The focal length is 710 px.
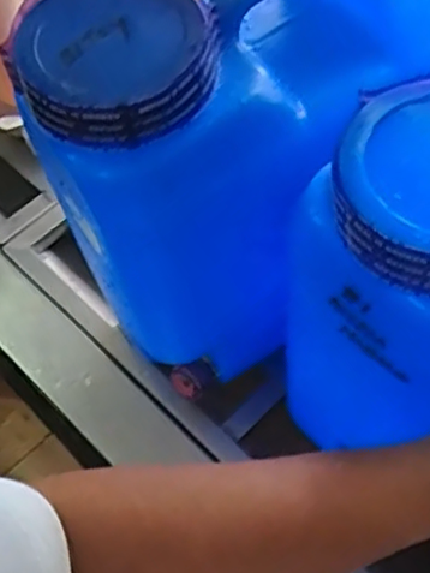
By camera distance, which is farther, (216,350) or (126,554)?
(216,350)

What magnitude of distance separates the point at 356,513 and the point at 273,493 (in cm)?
4.0

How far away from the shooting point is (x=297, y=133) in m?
0.487

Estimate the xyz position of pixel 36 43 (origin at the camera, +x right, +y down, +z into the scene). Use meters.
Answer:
(-0.106, -0.145, 0.433)

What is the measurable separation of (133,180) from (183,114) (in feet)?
0.173

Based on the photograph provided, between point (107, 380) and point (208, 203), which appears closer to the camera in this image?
point (208, 203)

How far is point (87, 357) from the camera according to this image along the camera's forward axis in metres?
0.800

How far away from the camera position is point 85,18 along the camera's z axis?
1.440 feet

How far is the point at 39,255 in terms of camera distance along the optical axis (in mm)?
899

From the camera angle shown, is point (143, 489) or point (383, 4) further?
point (383, 4)

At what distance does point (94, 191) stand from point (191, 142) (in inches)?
2.90

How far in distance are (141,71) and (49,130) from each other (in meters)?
0.071

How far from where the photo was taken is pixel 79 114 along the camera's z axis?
0.409m

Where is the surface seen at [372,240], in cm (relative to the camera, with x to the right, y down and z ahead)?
(8.1, -2.3, 36.1)

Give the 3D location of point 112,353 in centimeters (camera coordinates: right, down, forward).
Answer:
(-11.6, 7.7, 81.6)

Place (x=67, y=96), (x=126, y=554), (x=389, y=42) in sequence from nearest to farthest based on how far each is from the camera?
(x=126, y=554), (x=67, y=96), (x=389, y=42)

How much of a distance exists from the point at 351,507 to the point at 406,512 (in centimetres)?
2.7

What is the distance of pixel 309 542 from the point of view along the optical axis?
0.335 meters

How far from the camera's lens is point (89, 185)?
1.521ft

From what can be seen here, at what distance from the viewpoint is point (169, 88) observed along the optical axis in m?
0.406

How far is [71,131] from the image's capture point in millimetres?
429

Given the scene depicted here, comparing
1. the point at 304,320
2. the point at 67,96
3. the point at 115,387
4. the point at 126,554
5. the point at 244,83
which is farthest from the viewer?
the point at 115,387

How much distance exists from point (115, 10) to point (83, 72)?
0.049 metres
